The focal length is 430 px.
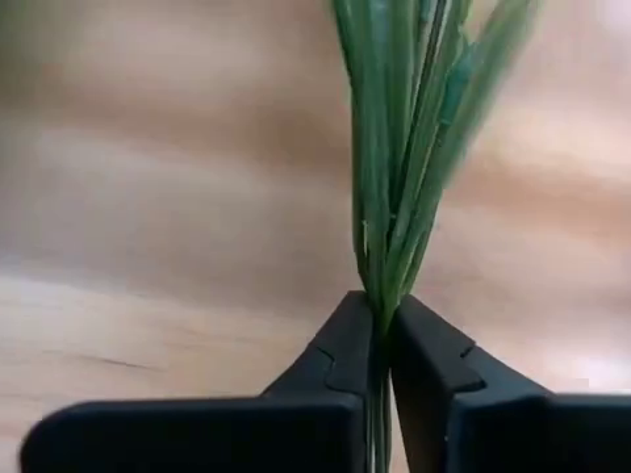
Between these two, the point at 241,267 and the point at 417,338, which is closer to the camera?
the point at 417,338

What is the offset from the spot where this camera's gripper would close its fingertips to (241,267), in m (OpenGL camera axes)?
(-0.043, 0.008, -0.041)

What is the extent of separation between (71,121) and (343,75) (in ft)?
0.31

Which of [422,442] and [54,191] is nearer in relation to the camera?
[422,442]

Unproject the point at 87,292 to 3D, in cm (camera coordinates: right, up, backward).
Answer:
(-7.4, -1.8, -14.5)

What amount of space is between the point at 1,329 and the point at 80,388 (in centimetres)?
3.1

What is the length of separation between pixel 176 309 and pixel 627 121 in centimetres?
18.7

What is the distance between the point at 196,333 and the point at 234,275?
0.075 ft

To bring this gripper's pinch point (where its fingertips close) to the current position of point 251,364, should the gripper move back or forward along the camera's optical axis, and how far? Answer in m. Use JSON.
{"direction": "forward", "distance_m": 0.039}

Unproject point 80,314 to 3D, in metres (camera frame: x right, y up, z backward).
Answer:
(-0.076, -0.026, -0.144)

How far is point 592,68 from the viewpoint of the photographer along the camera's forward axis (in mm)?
163

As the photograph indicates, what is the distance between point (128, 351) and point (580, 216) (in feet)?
0.56

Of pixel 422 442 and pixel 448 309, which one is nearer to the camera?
pixel 422 442

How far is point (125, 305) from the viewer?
0.477ft

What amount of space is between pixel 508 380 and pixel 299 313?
95 millimetres

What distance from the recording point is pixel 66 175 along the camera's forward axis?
14.7 cm

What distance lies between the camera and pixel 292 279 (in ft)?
0.49

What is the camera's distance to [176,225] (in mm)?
148

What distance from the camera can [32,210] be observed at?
14.5 centimetres

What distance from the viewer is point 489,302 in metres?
0.15

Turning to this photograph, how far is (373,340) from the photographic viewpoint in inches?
3.07

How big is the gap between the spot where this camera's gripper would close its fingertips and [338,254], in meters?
0.05

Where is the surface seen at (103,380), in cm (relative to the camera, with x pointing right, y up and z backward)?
(-6.9, -4.7, -14.4)

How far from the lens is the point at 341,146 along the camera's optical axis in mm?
154

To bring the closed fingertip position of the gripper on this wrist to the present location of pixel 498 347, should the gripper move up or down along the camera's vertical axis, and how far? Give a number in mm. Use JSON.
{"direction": "down", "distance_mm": 22}
